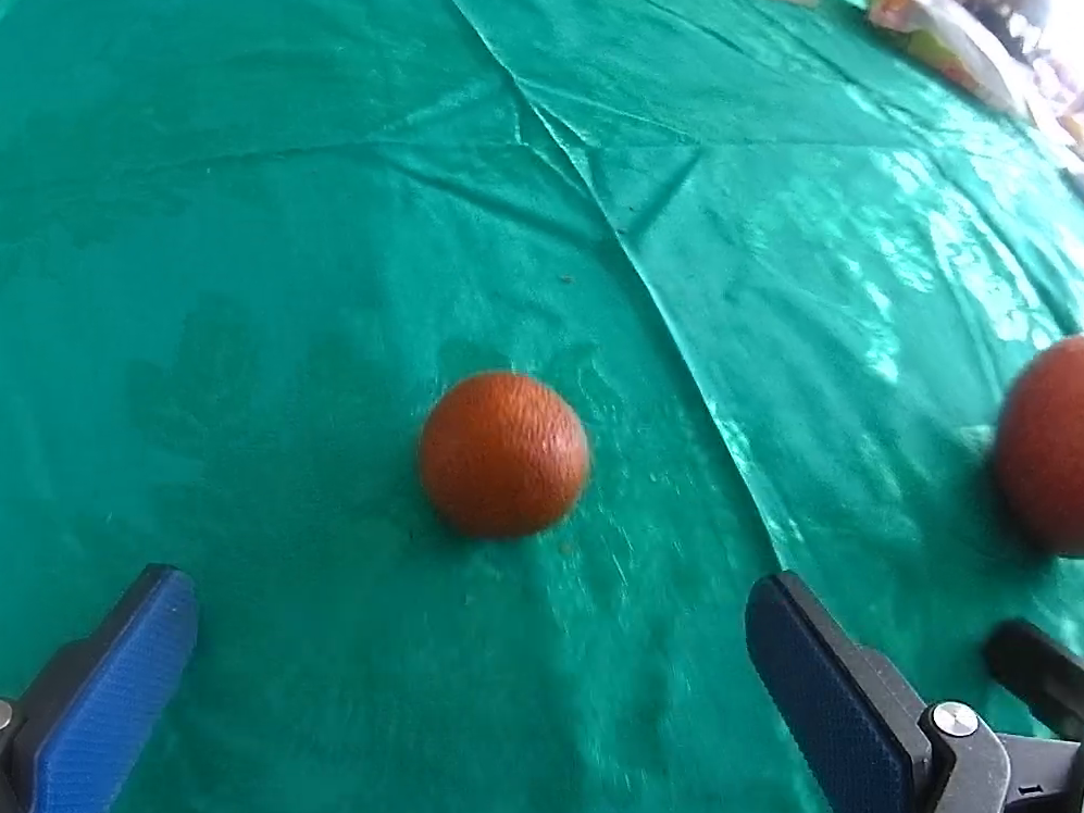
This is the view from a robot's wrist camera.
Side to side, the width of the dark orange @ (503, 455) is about 3 cm.
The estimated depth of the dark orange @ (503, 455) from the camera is 11 cm.
